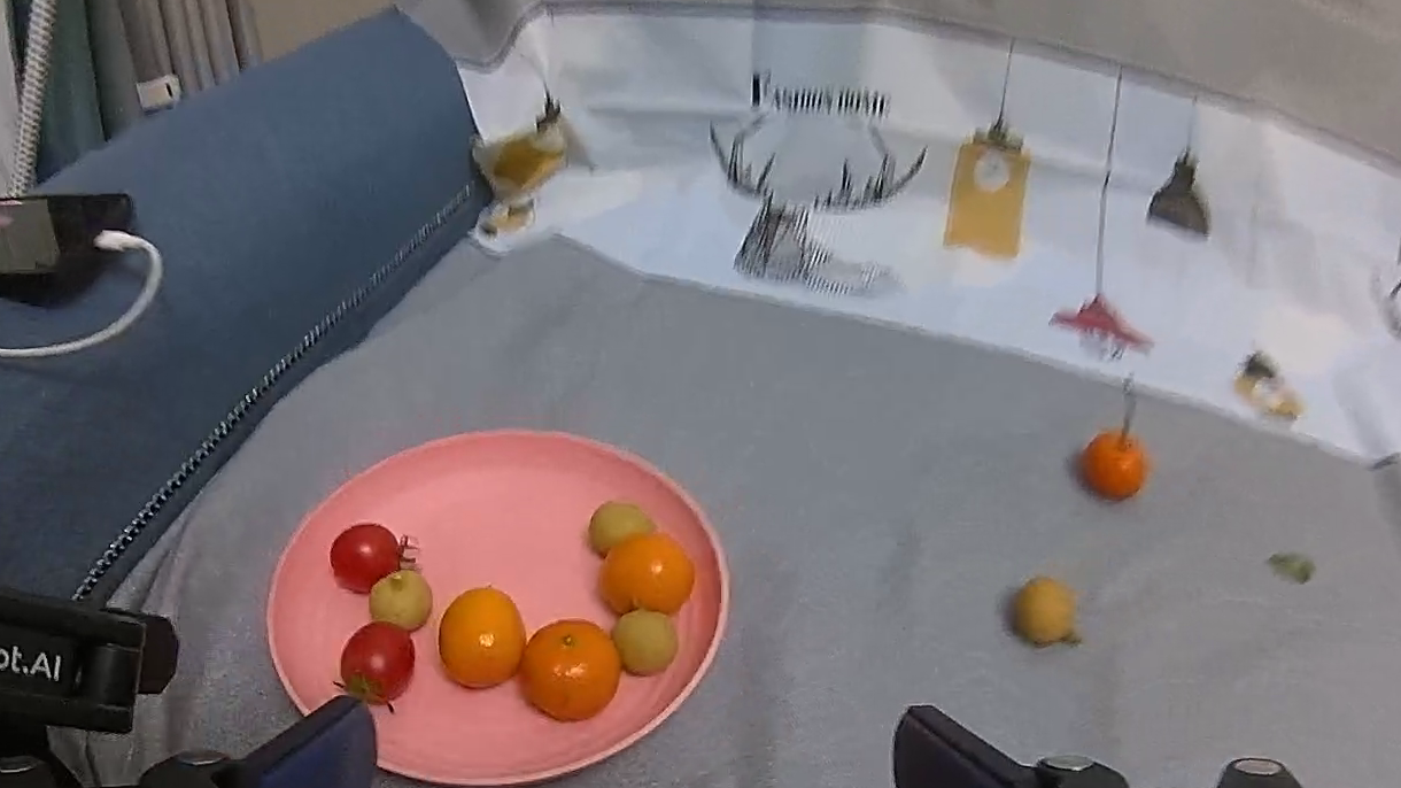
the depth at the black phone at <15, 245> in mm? 315
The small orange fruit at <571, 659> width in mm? 38
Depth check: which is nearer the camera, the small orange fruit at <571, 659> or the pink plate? small orange fruit
